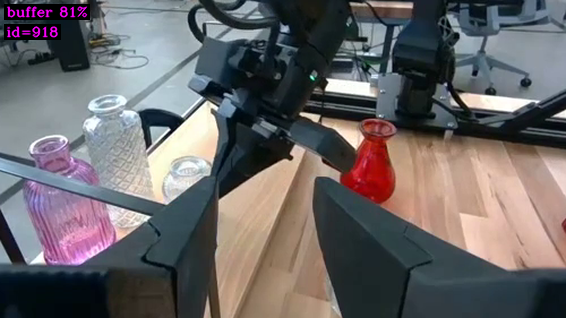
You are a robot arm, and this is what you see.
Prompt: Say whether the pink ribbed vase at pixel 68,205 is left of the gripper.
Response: Yes.

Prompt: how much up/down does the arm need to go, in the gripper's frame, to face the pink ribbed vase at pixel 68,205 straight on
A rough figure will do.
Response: A correction of 0.11 metres down.

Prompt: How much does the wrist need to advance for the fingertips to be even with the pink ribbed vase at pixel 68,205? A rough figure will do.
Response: 0.16 metres forward.

